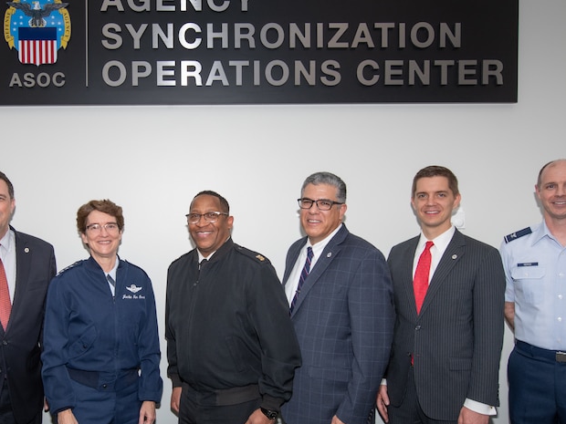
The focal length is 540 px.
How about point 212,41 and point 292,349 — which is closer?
point 292,349

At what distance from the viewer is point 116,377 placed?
2.39 meters

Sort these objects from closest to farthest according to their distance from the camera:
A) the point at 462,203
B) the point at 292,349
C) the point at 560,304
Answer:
the point at 292,349 → the point at 560,304 → the point at 462,203

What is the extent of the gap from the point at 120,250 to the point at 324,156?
130 cm

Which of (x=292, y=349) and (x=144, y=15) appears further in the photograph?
(x=144, y=15)

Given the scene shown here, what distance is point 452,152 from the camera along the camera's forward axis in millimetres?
3226

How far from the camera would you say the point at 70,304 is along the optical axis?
237 centimetres

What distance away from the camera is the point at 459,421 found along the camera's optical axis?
8.03 feet

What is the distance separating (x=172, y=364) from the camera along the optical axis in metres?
2.59

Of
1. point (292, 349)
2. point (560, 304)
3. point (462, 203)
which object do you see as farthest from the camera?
point (462, 203)

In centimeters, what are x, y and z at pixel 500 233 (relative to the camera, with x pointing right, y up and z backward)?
(125, -12, -327)

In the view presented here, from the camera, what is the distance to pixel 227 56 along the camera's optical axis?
3090 millimetres

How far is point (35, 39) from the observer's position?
295 cm

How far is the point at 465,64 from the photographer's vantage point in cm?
319

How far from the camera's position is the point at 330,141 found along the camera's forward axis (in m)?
3.16

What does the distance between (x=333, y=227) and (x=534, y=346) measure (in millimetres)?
1167

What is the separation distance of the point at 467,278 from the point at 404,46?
143 centimetres

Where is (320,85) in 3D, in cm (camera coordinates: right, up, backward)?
(21, 74, -314)

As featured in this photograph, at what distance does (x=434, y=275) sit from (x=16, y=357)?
1925 millimetres

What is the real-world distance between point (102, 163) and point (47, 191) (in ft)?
1.17

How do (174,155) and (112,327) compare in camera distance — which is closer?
(112,327)

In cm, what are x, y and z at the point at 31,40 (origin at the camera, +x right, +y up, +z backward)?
(-144, 99, -295)

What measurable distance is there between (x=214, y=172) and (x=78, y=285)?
106 cm
